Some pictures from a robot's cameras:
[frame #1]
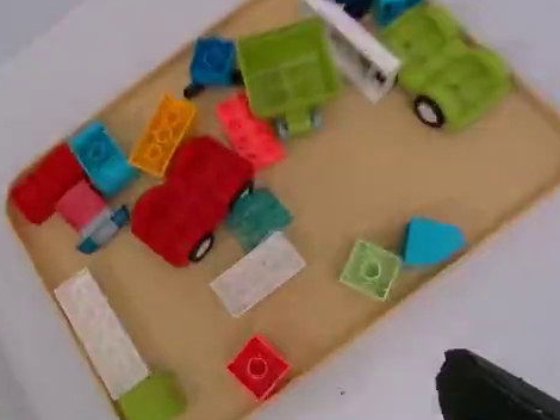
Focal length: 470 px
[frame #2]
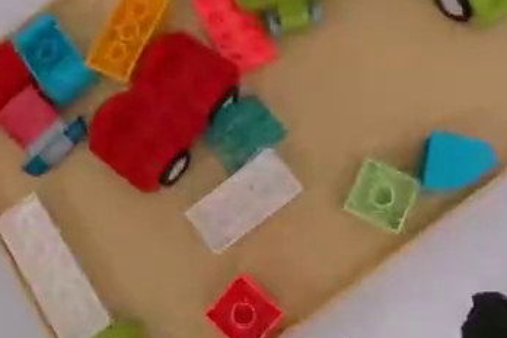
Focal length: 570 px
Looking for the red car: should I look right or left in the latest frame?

Left

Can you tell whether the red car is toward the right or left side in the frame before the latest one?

Left

